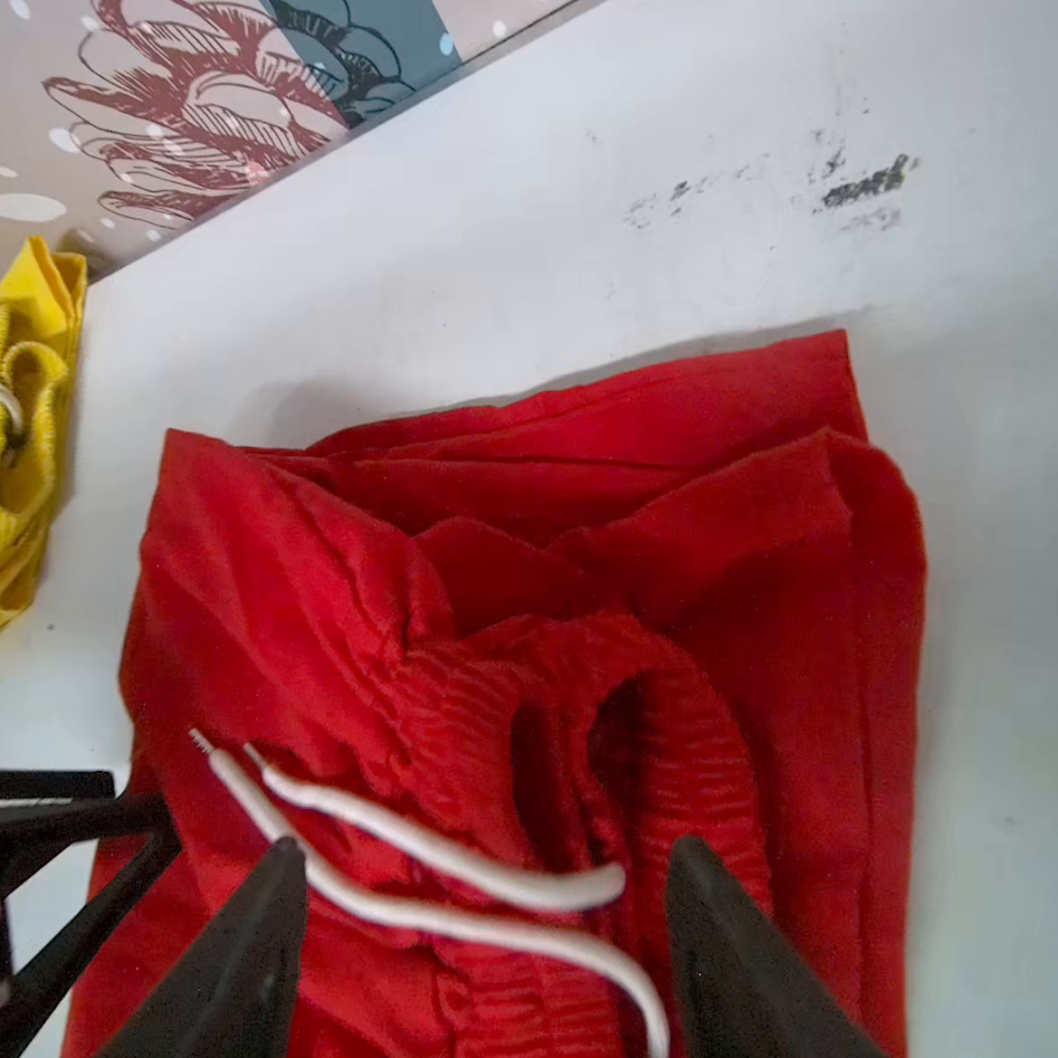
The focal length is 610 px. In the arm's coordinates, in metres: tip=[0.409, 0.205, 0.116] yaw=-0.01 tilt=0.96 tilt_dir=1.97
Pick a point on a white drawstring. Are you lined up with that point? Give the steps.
White drawstring: pixel (566, 893)
Spot straight below the gripper: (624, 832)
Offset right in the picture ≈ -0.012 m
Offset up in the picture ≈ -0.012 m
Picture right, in the arm's axes = (cos(yaw), sin(yaw)) = (cos(-0.01), sin(-0.01)) = (1.000, -0.010)
Picture up, in the arm's axes = (-sin(yaw), cos(yaw)) = (0.010, 1.000)
Move = offset right · picture right + offset up · picture up = -0.012 · (1.000, -0.010) + (-0.012) · (0.010, 1.000) = (-0.012, -0.012) m
Target = tip + move = (0.409, 0.205) + (-0.012, -0.012) = (0.397, 0.193) m
Distance to move = √((-0.012)² + (-0.012)²) = 0.017 m
Lined up (within 0.02 m)? 0.017 < 0.02, so yes
